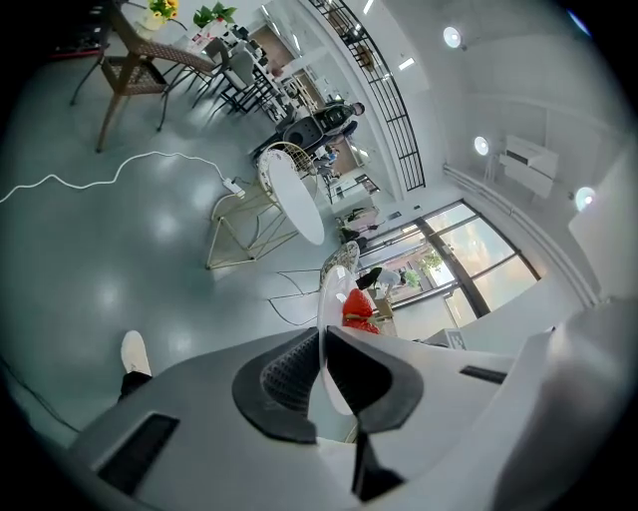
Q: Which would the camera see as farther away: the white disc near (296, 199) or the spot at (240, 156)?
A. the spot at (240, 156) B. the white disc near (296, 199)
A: A.
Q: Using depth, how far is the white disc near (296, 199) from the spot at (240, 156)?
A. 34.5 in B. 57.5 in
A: B.
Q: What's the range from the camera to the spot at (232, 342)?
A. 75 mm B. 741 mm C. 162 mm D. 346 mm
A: B.
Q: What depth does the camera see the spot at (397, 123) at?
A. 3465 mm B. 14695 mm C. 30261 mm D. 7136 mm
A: A.
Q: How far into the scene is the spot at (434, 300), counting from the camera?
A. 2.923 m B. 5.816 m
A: A.
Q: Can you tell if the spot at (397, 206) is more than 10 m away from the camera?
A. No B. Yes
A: A.
